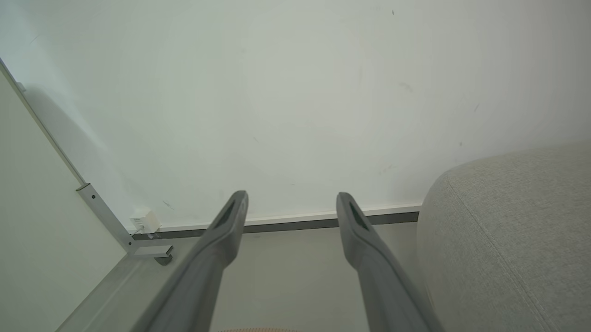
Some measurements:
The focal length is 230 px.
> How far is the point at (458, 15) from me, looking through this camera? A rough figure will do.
Around 44 centimetres
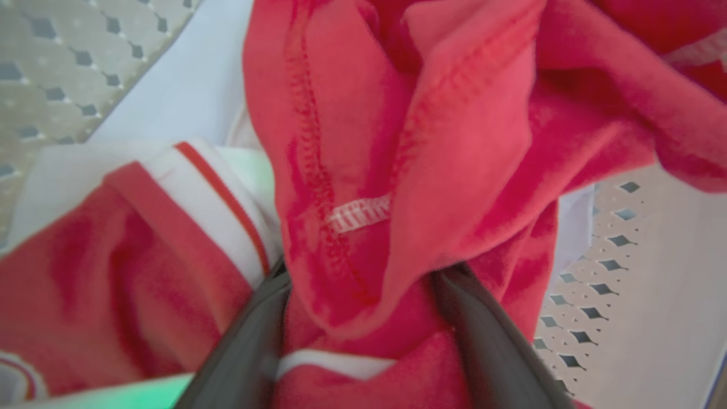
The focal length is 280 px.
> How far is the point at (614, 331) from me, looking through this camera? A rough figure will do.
Around 12 centimetres
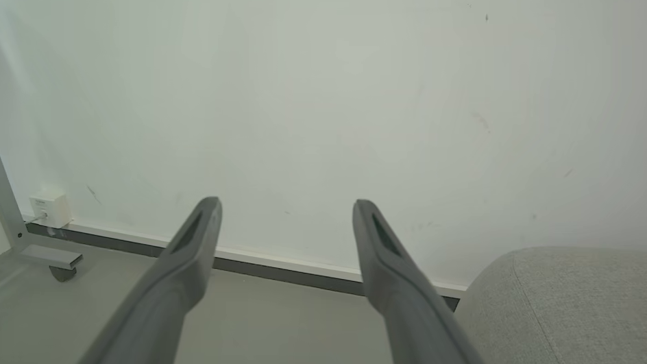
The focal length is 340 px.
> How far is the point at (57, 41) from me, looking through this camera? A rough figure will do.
Around 68 centimetres
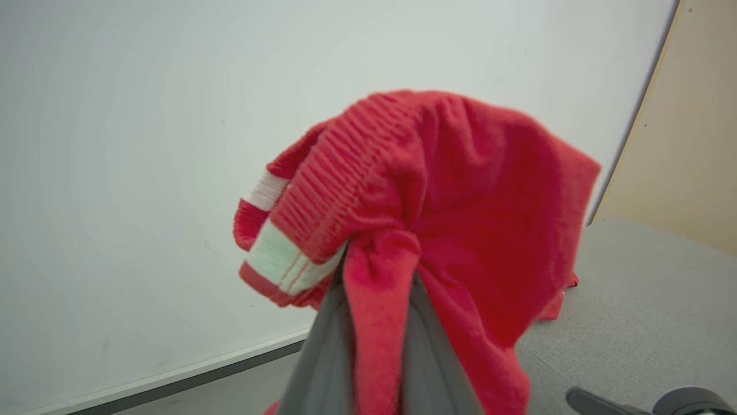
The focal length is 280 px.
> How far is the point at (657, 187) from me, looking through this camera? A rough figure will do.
Around 110 centimetres
